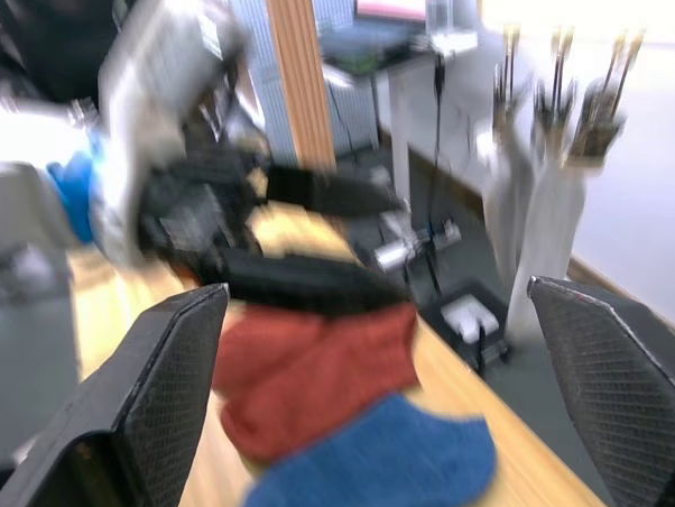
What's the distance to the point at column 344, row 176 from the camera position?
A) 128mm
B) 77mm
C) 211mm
C
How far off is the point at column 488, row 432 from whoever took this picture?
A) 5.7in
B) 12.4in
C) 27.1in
B
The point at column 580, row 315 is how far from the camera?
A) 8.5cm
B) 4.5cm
A
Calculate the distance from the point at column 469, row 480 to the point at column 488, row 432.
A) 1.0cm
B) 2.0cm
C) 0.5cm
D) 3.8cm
D
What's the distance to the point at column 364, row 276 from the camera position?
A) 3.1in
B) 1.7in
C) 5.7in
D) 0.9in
C
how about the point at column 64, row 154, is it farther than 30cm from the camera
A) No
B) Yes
A
